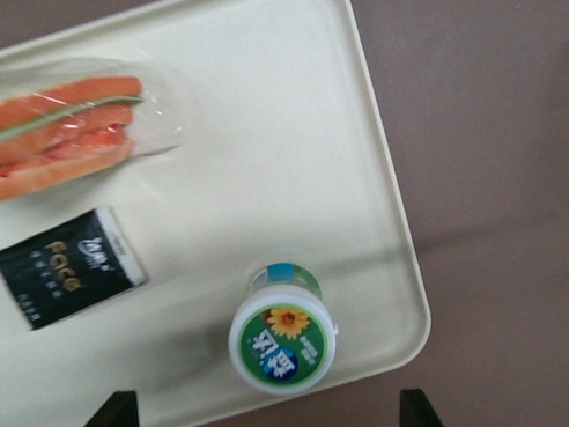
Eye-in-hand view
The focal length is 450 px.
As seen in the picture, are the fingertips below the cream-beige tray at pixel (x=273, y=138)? yes
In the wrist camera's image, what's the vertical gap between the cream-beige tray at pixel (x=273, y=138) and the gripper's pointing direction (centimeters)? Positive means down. -10.2
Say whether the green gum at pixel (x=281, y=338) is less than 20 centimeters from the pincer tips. yes
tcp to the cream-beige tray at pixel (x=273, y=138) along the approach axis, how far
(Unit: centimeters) 14.9
